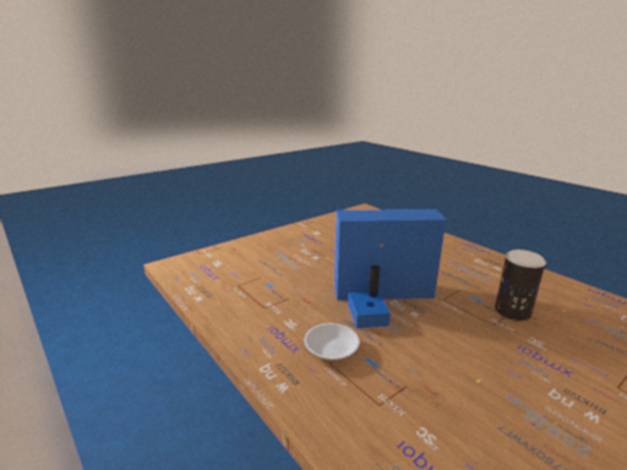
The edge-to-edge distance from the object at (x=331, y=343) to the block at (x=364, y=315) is 2.9 centimeters.
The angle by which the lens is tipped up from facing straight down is 67 deg.
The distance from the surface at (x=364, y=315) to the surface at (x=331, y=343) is 8.1 centimeters.
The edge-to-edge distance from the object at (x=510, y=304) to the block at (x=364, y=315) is 21.8 centimeters.
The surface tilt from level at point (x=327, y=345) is 0 deg.
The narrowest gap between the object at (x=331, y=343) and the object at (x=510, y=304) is 29.4 centimeters.
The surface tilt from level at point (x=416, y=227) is 88 deg.
